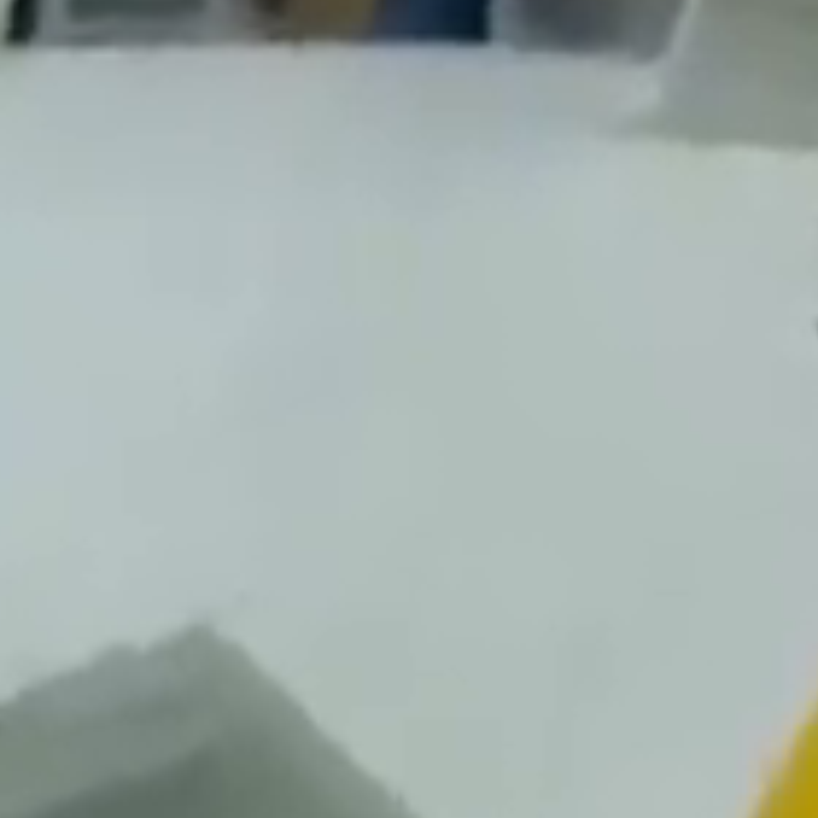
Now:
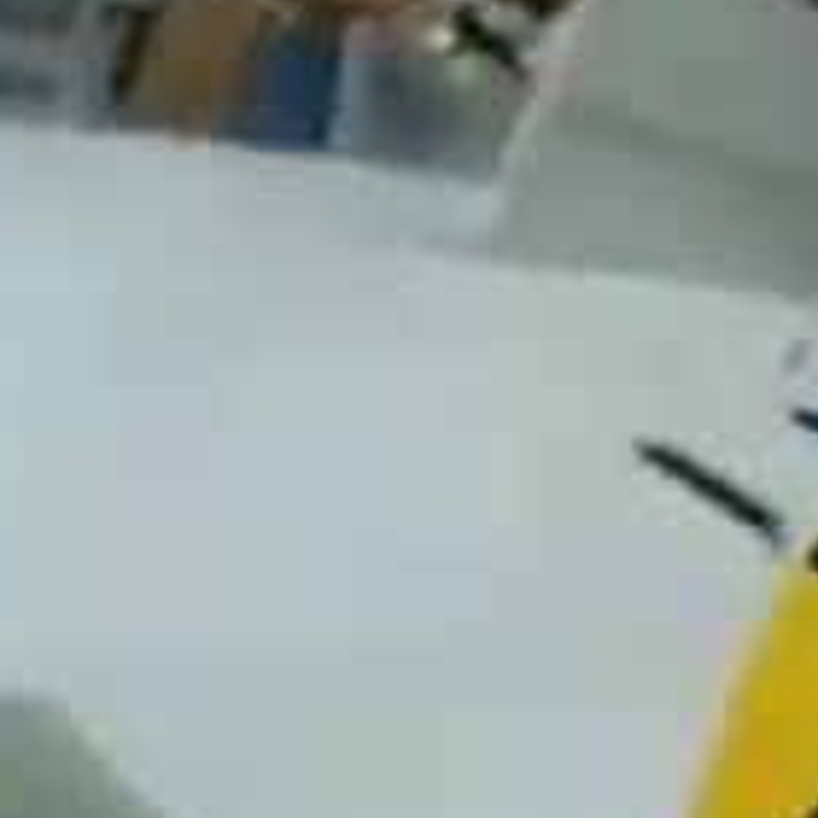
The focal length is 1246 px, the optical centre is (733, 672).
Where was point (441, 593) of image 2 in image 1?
[626, 492]
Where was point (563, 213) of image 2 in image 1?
[729, 92]
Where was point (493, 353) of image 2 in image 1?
[668, 237]
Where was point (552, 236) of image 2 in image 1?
[718, 117]
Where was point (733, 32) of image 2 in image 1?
out of view
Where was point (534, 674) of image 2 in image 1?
[726, 573]
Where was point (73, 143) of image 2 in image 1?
[218, 59]
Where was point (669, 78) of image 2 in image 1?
out of view
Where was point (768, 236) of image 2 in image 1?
out of view
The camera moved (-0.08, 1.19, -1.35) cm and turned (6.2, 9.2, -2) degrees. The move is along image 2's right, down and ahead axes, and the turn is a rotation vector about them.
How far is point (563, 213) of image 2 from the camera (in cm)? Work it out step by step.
Match in image 1: (729, 92)
Lens distortion: too large to triangulate
Depth by eye ≈ 121.7 cm
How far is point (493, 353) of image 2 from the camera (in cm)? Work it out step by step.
Match in image 1: (668, 237)
Lens distortion: too large to triangulate
Depth by eye ≈ 88.4 cm
